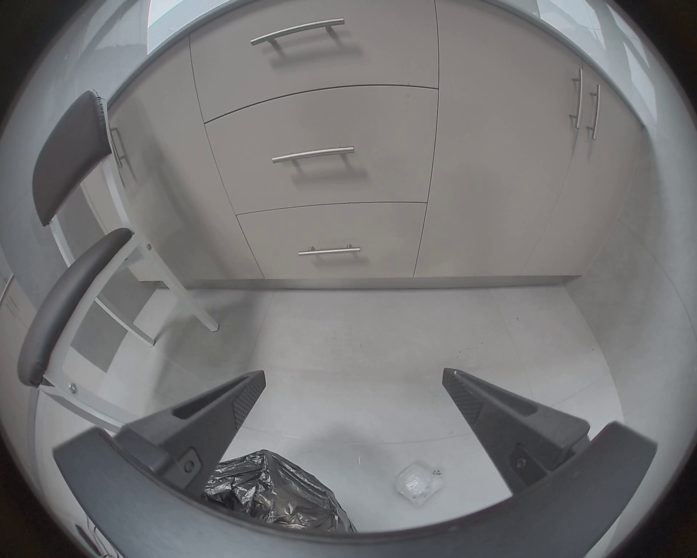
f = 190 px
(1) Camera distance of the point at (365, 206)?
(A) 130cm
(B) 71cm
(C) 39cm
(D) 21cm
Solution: (C) 39cm
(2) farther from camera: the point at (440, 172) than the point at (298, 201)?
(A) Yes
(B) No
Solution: (B) No
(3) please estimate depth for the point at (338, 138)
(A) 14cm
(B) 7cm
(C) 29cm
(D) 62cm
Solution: (C) 29cm
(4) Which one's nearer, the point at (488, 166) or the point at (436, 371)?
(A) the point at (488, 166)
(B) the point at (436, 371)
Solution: (A) the point at (488, 166)
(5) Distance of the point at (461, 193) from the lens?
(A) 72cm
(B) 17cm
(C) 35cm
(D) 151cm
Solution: (C) 35cm
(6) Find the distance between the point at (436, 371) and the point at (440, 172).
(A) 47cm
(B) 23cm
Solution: (A) 47cm
